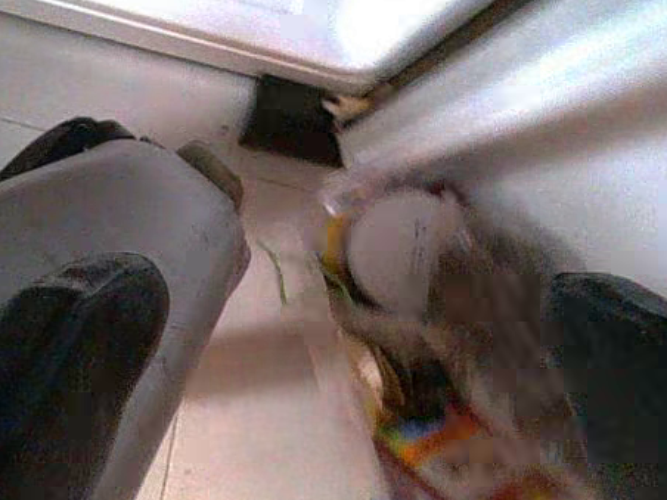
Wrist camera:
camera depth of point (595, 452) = 90 mm.
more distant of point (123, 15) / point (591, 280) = Point (123, 15).
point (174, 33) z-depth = 514 mm.
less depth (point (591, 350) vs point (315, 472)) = Point (591, 350).
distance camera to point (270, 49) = 511 mm.
